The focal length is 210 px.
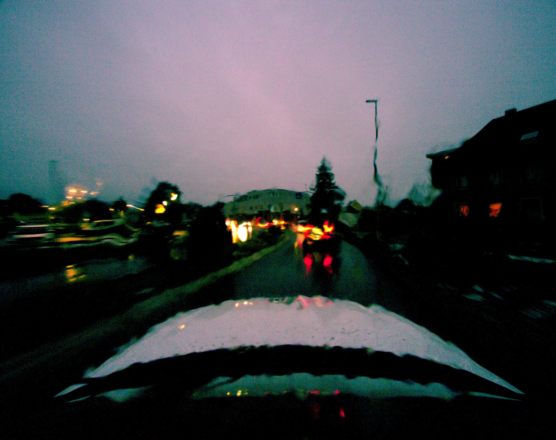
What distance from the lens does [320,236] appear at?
40.7 feet

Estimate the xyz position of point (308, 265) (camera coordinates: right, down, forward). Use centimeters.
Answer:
(162, 276, 1243)

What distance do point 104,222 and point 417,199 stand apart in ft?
131

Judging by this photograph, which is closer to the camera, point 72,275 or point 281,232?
point 72,275

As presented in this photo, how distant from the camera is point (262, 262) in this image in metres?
7.73

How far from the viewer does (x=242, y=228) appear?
48681 millimetres

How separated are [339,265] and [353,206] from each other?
1042cm

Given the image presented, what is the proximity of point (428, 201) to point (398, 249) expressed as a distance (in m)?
4.54

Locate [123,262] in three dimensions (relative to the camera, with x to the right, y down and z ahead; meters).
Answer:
(-9.41, 2.55, 12.35)

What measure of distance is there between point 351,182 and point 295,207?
5103cm

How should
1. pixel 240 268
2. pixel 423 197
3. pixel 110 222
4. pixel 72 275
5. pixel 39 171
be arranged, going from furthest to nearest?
pixel 110 222, pixel 423 197, pixel 240 268, pixel 72 275, pixel 39 171

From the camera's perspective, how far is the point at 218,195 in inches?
1358

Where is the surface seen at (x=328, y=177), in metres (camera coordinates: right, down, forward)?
(9.50, -8.28, 42.20)

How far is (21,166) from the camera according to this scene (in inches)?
95.2

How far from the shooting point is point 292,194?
65.7 metres

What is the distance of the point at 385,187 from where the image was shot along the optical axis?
49.0 ft

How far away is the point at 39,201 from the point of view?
2.55 meters

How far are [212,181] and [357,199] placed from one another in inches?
986

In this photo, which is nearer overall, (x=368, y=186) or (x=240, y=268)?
(x=240, y=268)

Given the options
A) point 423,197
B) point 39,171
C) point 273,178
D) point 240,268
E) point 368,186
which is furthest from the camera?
point 273,178

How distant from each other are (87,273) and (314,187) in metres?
41.9

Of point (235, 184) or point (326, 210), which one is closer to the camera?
point (326, 210)

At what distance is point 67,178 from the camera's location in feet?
8.70
